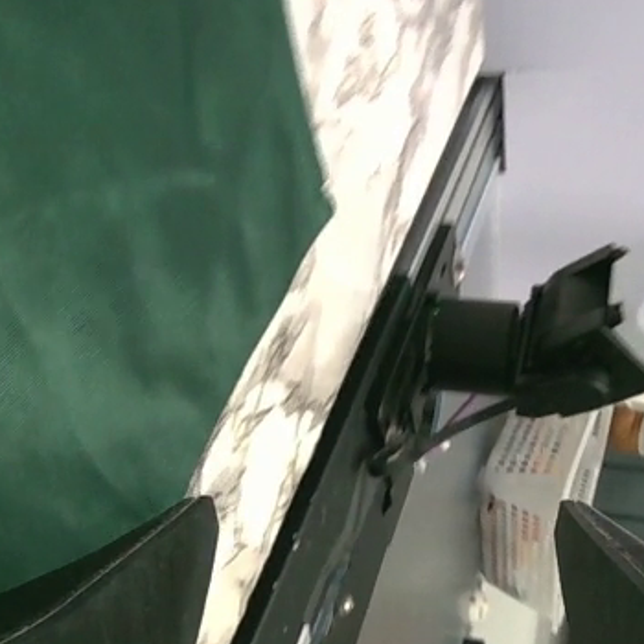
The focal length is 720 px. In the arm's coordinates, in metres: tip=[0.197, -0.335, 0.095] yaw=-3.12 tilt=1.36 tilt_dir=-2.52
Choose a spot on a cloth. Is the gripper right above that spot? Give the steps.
Cloth: at (72, 197)
Where the gripper would land: (72, 484)
Gap right in the image ≈ 0.009 m
Gap up in the image ≈ 0.064 m
Image right, in the arm's axes = (cos(yaw), sin(yaw)) = (cos(-3.12), sin(-3.12)) = (-1.000, -0.022)
Image up, in the arm's axes = (-sin(yaw), cos(yaw)) = (0.022, -1.000)
Move = gap right × image right + gap up × image up = 0.009 × (-1.000, -0.022) + 0.064 × (0.022, -1.000) = (-0.008, -0.064) m
Goal = tip + move = (0.197, -0.335) + (-0.008, -0.064) = (0.189, -0.399) m
Length of the move = √((-0.008)² + (-0.064)²) = 0.064 m
Lined up (within 0.02 m)? 0.064 ≥ 0.02, so no
